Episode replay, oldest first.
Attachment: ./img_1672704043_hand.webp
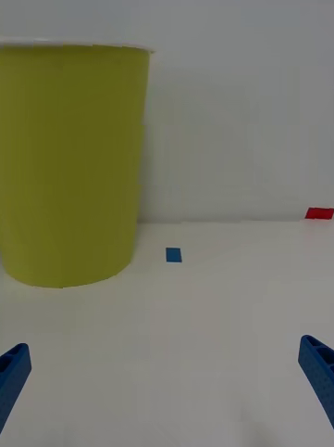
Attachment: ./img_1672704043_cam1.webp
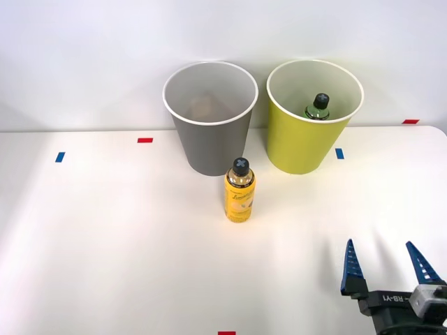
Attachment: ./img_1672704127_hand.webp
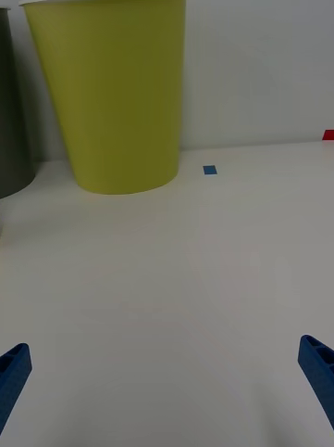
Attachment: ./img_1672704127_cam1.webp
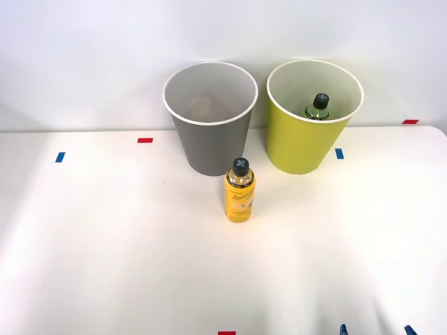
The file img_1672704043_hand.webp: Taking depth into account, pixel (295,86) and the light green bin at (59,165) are 336 mm apart.
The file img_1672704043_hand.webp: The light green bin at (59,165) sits 322 mm from the camera.
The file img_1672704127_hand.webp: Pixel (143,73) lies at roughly 425 mm from the camera.
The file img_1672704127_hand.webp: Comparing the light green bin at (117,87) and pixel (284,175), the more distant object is pixel (284,175).
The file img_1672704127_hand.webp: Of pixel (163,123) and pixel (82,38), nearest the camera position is pixel (82,38).
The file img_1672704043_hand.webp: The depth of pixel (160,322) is 329 mm.
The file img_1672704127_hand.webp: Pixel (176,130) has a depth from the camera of 514 mm.
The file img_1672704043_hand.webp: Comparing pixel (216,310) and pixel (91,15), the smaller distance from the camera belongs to pixel (216,310).
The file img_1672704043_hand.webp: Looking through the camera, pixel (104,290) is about 379 mm away.
